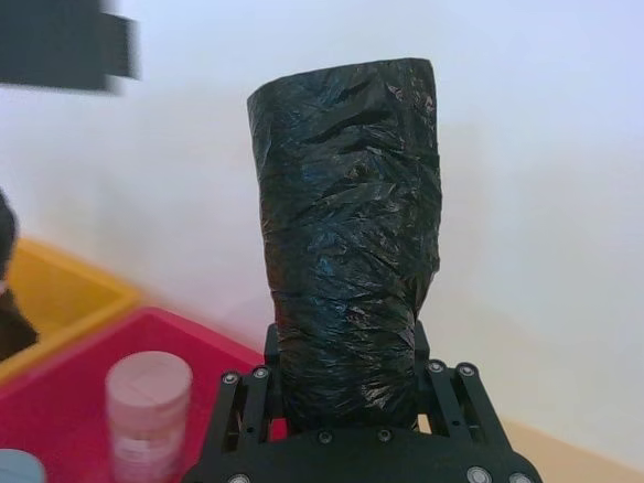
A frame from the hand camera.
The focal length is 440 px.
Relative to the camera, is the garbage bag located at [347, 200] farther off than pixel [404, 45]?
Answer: No.
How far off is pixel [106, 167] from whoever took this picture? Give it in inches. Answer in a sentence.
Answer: The camera sees pixel [106, 167] at a depth of 14.5 in.
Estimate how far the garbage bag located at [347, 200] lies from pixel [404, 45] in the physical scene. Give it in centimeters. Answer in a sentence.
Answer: The distance from pixel [404, 45] to the garbage bag located at [347, 200] is 18.2 cm.
